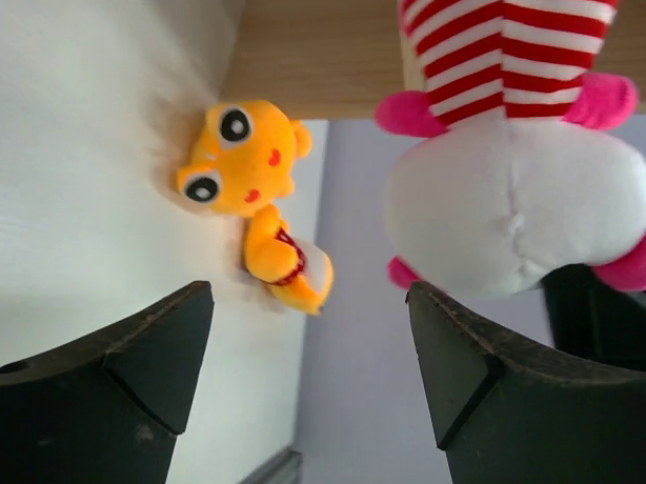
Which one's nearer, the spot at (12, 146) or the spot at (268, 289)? spot at (12, 146)
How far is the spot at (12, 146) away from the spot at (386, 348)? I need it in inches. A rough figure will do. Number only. 27
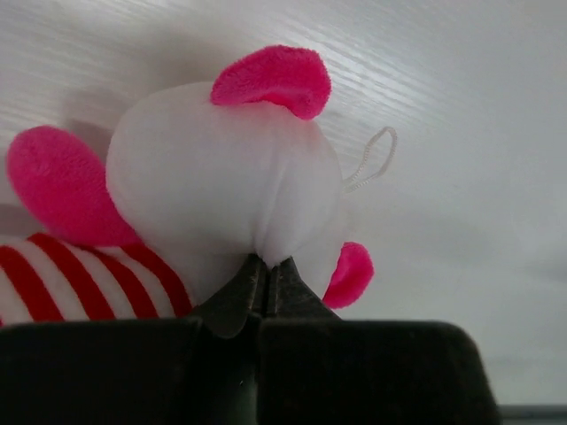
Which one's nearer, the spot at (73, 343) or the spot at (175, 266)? spot at (73, 343)
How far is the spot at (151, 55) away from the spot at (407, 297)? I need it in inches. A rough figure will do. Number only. 9
